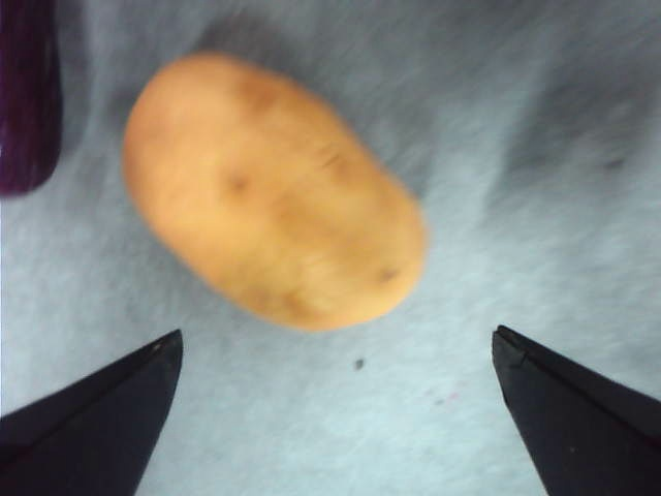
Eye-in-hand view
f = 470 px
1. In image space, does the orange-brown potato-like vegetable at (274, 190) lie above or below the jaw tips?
above
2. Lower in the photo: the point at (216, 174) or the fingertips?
the fingertips
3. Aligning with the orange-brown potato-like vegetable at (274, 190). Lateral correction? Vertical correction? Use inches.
0.7 inches to the left; 1.7 inches up
